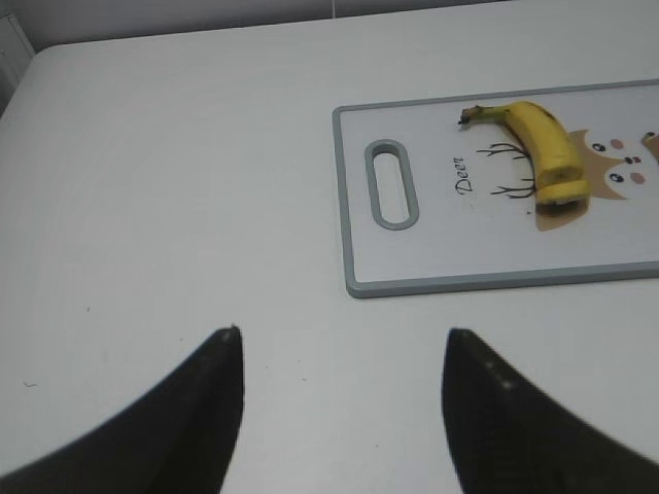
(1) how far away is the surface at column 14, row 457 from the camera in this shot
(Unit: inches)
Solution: Roughly 13.1 inches.
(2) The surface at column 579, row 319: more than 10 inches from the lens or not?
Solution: Yes.
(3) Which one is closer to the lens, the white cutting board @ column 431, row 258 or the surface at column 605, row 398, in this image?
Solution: The surface at column 605, row 398.
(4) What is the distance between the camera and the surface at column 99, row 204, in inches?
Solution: Roughly 18.7 inches.
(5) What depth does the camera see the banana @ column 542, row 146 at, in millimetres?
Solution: Roughly 438 millimetres.
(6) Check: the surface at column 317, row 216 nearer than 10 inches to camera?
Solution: No.
